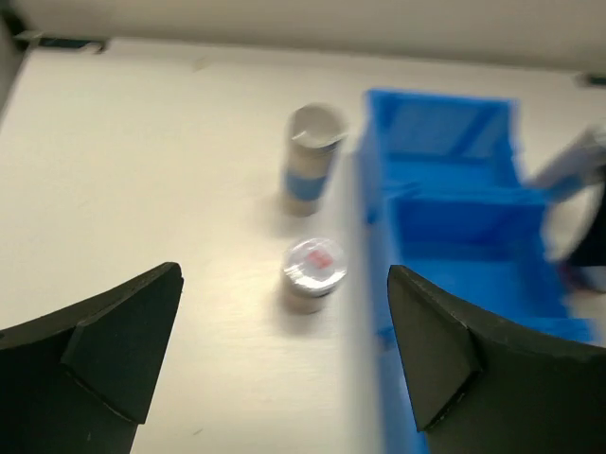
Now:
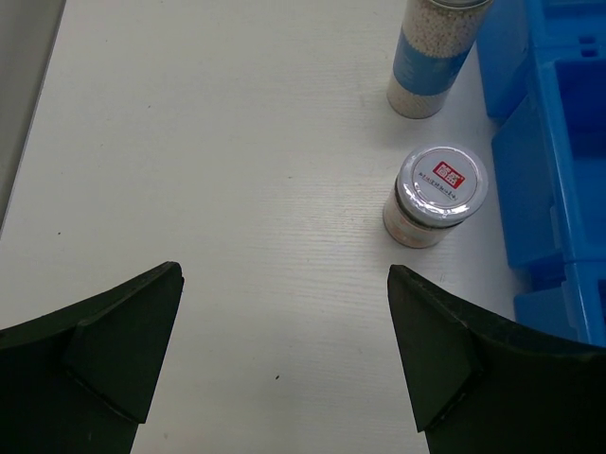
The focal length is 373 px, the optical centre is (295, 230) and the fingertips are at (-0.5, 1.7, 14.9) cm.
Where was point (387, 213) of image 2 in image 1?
[281, 288]
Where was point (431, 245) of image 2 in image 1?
[317, 310]
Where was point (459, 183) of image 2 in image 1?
[328, 264]
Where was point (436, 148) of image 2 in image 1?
[312, 239]
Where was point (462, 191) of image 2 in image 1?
[330, 270]
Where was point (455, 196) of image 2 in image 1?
[325, 273]
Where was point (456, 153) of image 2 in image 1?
[326, 243]
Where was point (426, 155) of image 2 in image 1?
[303, 246]
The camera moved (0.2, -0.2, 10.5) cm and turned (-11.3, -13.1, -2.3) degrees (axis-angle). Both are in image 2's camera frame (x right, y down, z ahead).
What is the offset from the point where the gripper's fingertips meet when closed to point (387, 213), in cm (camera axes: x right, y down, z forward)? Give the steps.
Match in image 1: (281, 288)
Lens distortion: small
With the camera's turn undone = (281, 288) rotated by (11.3, 13.1, 2.3) degrees = (366, 215)
Disparity in x = 366 - 387 = -21 px
Pixels from centre = 366 - 295 = 71 px
Depth = (focal length * move right - pixels from centre * move ahead) / disparity = (373 * 0.2 - 71 * 10.5) / (-21) = (74.6 - 745.5) / (-21) = -670.9 / (-21) = 31.9 cm
Right of the camera = (x - centre x) * depth / focal length = (387 - 295) * 31.9 / 373 = 7.9 cm
Down from the camera = (y - centre y) * depth / focal length = (213 - 230) * 31.9 / 373 = -1.5 cm
From the fingertips = (right, down, depth) - fingertips = (7.9, -1.5, 31.9) - (-0.5, 1.7, 14.9) = (8.4, -3.2, 17.0) cm
Would closing now pinch that exact spot? no
